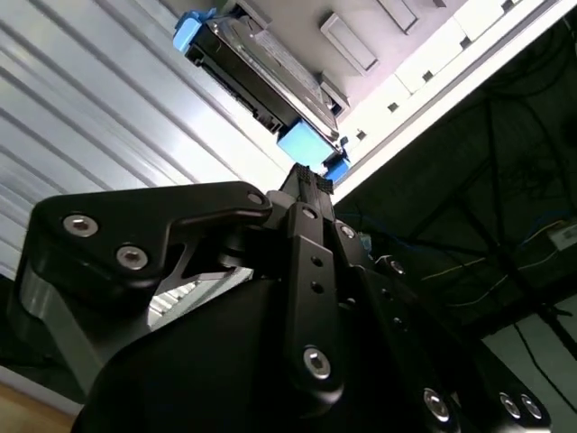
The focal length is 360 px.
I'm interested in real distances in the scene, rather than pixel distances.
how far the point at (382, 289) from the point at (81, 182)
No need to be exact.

about 397 mm

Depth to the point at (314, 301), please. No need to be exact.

about 79 mm

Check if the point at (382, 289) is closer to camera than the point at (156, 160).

yes

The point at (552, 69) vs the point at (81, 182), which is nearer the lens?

the point at (81, 182)

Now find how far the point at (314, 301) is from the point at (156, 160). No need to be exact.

about 342 mm

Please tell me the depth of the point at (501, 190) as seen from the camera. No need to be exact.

about 1254 mm

